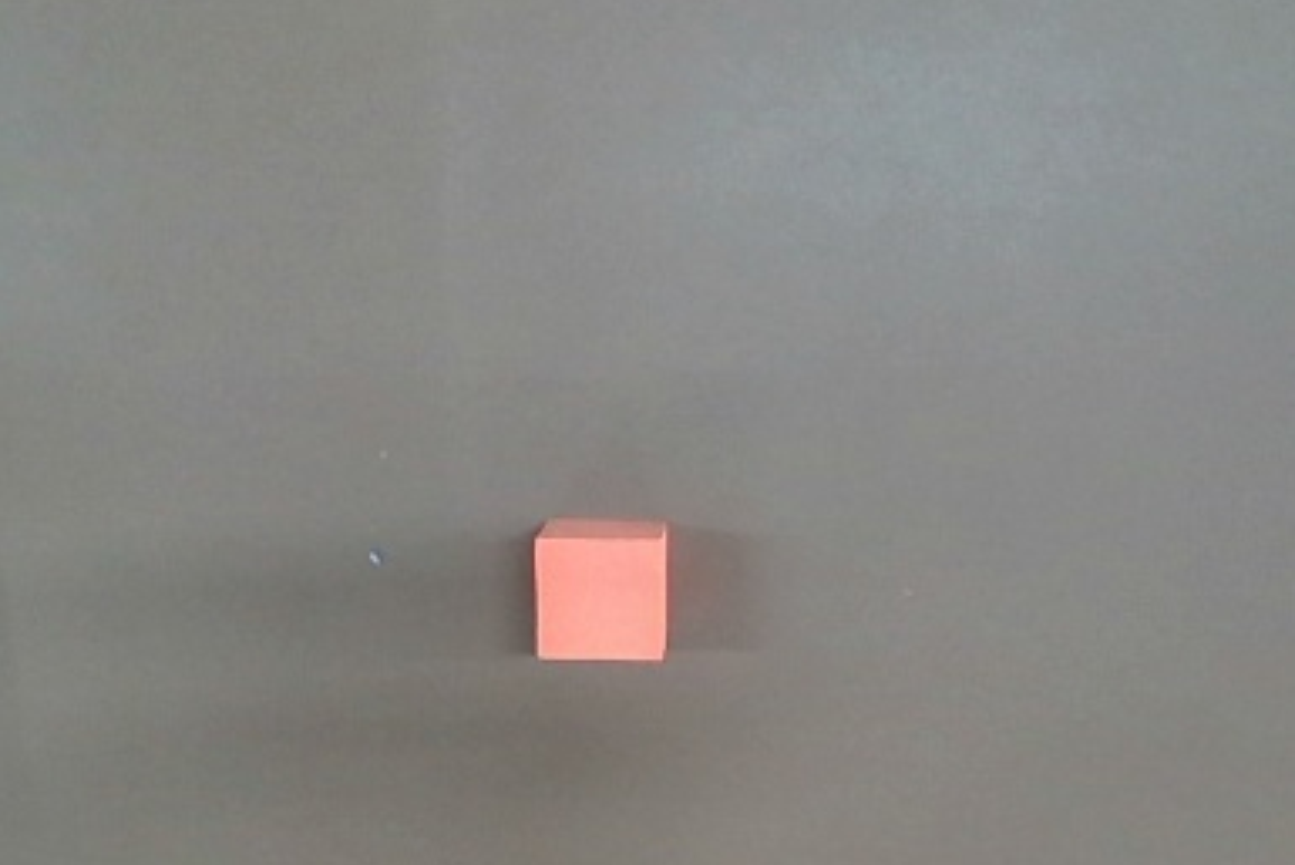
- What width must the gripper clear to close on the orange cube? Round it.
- 0.06 m
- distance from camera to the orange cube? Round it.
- 0.63 m
